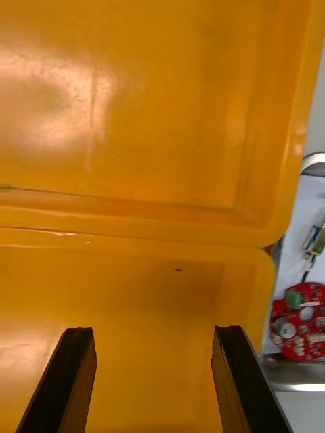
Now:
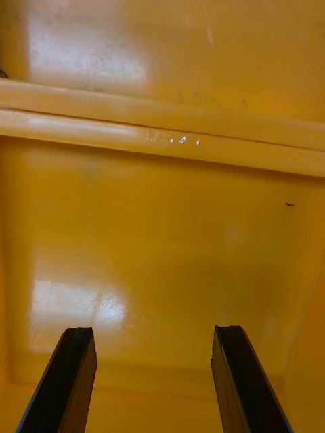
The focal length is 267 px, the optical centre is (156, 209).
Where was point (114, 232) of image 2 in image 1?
[24, 302]
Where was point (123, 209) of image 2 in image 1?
[31, 281]
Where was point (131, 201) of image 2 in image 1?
[38, 274]
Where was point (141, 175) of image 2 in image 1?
[45, 252]
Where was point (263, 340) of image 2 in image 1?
[172, 390]
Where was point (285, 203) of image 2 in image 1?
[174, 269]
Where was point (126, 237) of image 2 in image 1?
[36, 306]
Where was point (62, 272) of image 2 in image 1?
out of view
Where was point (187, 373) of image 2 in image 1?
[104, 431]
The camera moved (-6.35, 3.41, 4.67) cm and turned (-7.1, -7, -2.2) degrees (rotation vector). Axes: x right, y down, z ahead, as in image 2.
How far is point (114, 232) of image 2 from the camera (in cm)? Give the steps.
In image 1: (24, 302)
Lens distortion: small
Without the rotation = (24, 302) rotated by (7.1, 7, 2.2) degrees = (63, 259)
Parallax in x = 63 - 114 = -51 px
Pixels from centre = 63 - 156 = -93 px
Depth = (focal length * move right - pixels from centre * move ahead) / parallax = (267 * (-6.35) - (-93) * 4.67) / (-51) = (-1695.45 - (-434.31)) / (-51) = -1261.14 / (-51) = 24.7 cm
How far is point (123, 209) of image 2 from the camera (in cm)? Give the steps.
In image 1: (31, 281)
Lens distortion: small
Without the rotation = (31, 281) rotated by (7.1, 7, 2.2) degrees = (69, 240)
Parallax in x = 69 - 123 = -54 px
Pixels from centre = 69 - 156 = -87 px
Depth = (focal length * move right - pixels from centre * move ahead) / parallax = (267 * (-6.35) - (-87) * 4.67) / (-54) = (-1695.45 - (-406.29)) / (-54) = -1289.16 / (-54) = 23.9 cm
